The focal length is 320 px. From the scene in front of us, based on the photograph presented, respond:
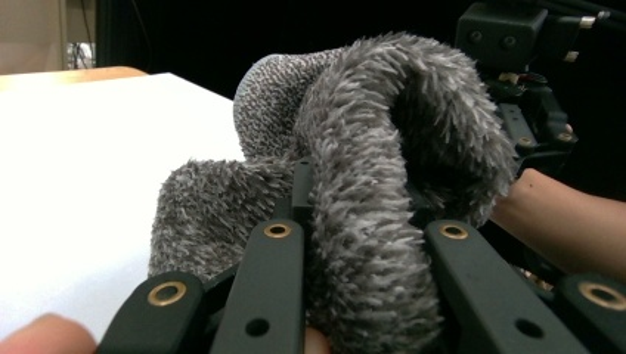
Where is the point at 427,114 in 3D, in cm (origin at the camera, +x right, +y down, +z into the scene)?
(3.1, -1.7, 8.6)

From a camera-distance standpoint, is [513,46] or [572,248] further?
[572,248]

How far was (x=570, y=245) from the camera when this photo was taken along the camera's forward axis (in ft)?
0.94

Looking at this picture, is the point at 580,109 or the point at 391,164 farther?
the point at 580,109

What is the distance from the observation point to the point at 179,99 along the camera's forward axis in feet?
1.56

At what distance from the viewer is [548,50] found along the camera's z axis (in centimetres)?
17.6

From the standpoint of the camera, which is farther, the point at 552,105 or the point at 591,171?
the point at 591,171

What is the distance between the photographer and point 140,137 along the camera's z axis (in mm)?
355

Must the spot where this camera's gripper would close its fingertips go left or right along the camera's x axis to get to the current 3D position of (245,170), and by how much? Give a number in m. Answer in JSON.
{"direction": "left", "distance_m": 0.035}

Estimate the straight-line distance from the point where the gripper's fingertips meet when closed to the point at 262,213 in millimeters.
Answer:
29

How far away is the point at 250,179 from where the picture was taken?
11.9 cm

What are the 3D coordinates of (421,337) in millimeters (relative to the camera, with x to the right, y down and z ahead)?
(21, 31, 62)

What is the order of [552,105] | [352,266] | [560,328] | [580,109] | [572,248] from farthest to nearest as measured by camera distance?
[580,109]
[572,248]
[552,105]
[352,266]
[560,328]

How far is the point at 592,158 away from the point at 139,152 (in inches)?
47.31

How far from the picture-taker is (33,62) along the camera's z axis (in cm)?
144.5

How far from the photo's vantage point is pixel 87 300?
7.35 inches

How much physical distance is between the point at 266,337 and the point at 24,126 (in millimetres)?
380

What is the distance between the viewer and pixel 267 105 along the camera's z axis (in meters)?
0.16

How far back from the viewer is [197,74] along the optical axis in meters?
1.33

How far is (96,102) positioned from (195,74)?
1025mm

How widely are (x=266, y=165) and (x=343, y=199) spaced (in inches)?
2.20

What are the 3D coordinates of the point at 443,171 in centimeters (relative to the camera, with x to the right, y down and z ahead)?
(3.8, -0.2, 9.4)

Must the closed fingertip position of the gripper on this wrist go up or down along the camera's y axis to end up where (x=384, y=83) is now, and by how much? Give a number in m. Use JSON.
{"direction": "up", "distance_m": 0.031}

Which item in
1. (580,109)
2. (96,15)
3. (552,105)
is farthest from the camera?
(96,15)

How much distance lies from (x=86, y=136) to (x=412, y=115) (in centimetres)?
35.0

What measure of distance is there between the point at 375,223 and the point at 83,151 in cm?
33.1

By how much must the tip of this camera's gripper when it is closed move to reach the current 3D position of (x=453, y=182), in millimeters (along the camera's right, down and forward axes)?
(32, -6, -20)
